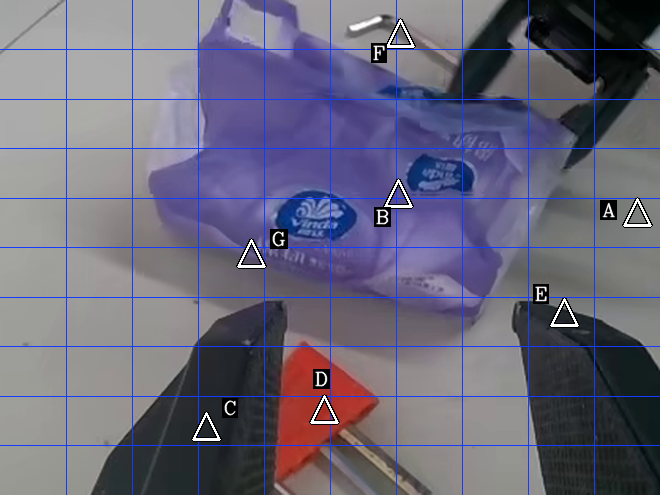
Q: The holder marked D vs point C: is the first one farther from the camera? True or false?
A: true
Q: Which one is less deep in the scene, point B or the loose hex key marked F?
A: point B
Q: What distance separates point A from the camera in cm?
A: 23.6
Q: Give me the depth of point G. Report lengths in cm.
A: 20.6
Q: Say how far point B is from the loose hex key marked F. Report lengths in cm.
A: 14.1
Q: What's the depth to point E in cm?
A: 9.2
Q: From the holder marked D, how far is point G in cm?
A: 5.8
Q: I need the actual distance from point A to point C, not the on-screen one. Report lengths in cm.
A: 21.7
